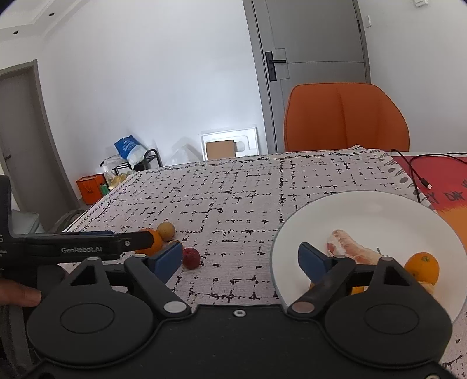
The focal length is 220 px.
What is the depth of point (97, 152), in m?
2.028
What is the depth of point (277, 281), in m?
0.161
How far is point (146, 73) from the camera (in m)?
1.580
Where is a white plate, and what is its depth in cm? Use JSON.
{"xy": [365, 210], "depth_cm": 23.4}
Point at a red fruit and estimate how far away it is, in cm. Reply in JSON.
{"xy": [191, 258], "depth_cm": 23.4}
